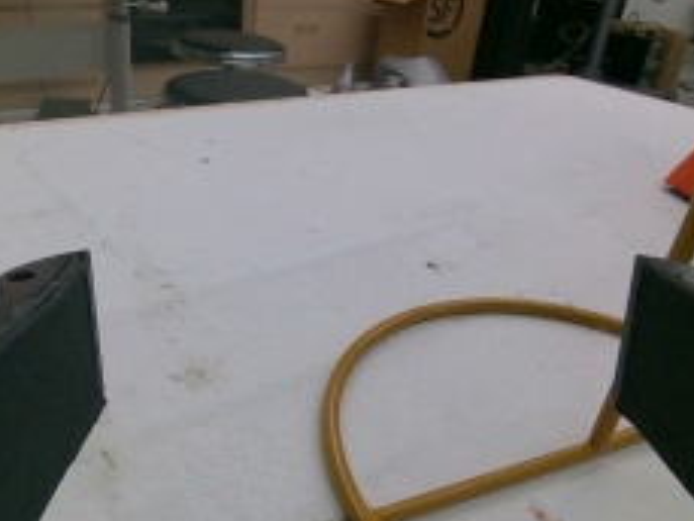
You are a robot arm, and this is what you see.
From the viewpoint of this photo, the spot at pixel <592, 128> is 551 millimetres away.
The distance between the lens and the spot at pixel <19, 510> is 71 millimetres.
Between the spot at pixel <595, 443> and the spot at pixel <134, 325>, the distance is 153 millimetres.
